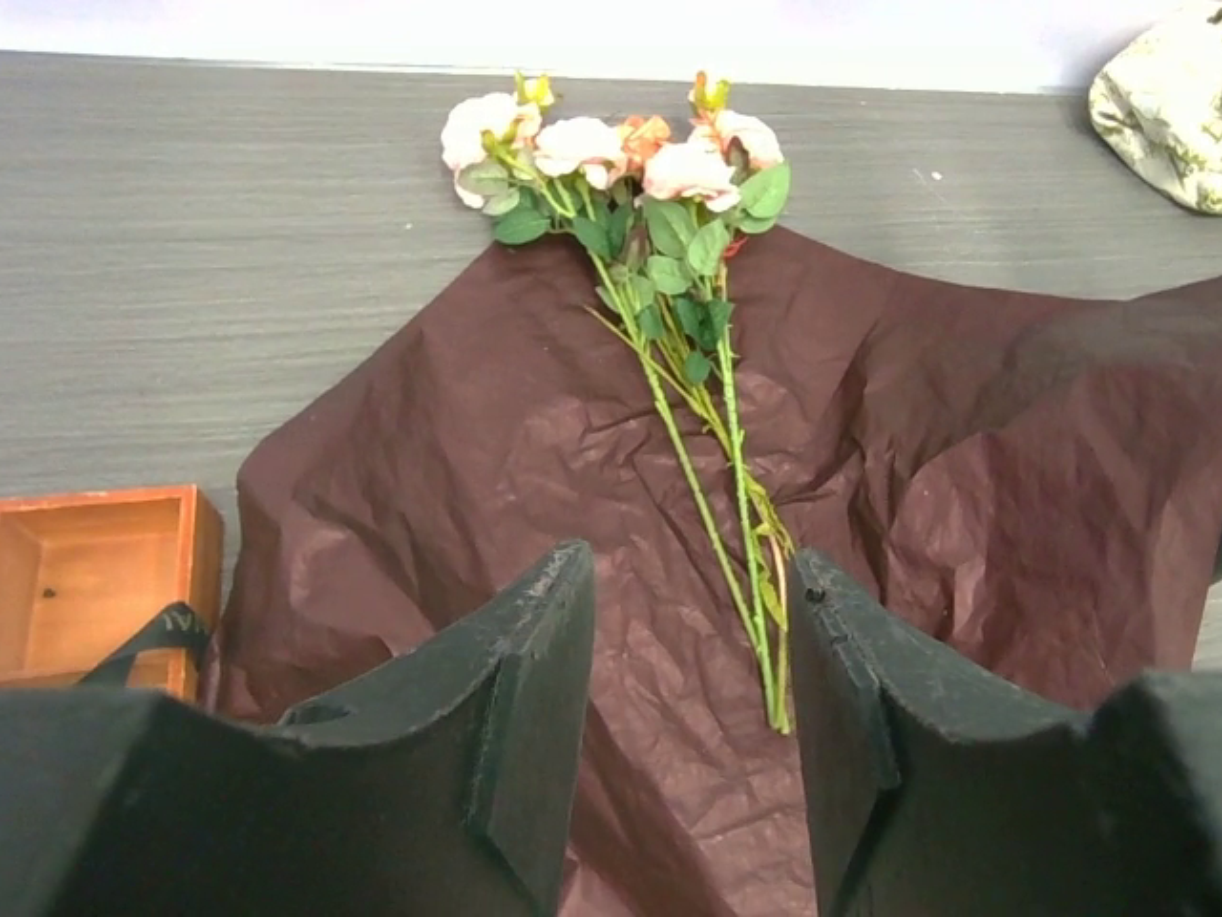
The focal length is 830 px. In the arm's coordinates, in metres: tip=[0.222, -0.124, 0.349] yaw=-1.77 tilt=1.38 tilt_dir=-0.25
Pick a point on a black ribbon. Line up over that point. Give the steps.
Black ribbon: pixel (174, 631)
Going straight down, the gripper lands at: (561, 794)
Offset right in the image ≈ -0.184 m
Offset up in the image ≈ 0.057 m
Image right, in the arm's axes = (cos(yaw), sin(yaw)) = (cos(-1.77), sin(-1.77)) = (-0.198, -0.980)
Image up, in the arm's axes = (-sin(yaw), cos(yaw)) = (0.980, -0.198)
Move = offset right × image right + offset up × image up = -0.184 × (-0.198, -0.980) + 0.057 × (0.980, -0.198) = (0.092, 0.169) m
New position = tip + move = (0.222, -0.124) + (0.092, 0.169) = (0.314, 0.045) m
Distance to move = √(0.092² + 0.169²) = 0.192 m
Lined up before the move (within 0.02 m)? 0.192 ≥ 0.02, so no
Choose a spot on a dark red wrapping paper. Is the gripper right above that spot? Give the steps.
Dark red wrapping paper: pixel (995, 430)
Going straight down, the gripper lands at: (561, 794)
Offset right in the image ≈ 0.220 m
Offset up in the image ≈ 0.181 m
Image right, in the arm's axes = (cos(yaw), sin(yaw)) = (cos(-1.77), sin(-1.77)) = (-0.198, -0.980)
Image up, in the arm's axes = (-sin(yaw), cos(yaw)) = (0.980, -0.198)
Move = offset right × image right + offset up × image up = 0.220 × (-0.198, -0.980) + 0.181 × (0.980, -0.198) = (0.134, -0.251) m
New position = tip + move = (0.222, -0.124) + (0.134, -0.251) = (0.356, -0.375) m
Distance to move = √(0.134² + (-0.251)²) = 0.285 m
Lined up (within 0.02 m)? 0.285 ≥ 0.02, so no
